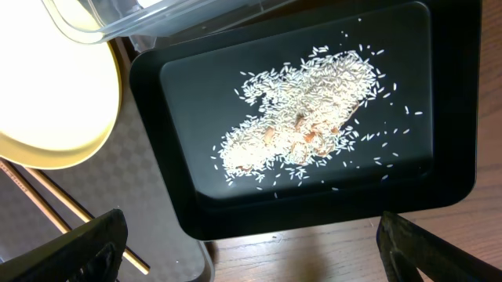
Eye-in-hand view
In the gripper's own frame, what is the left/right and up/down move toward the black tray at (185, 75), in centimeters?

left 6cm; up 3cm

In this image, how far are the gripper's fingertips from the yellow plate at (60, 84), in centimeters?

27cm

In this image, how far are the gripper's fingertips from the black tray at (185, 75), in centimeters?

19cm

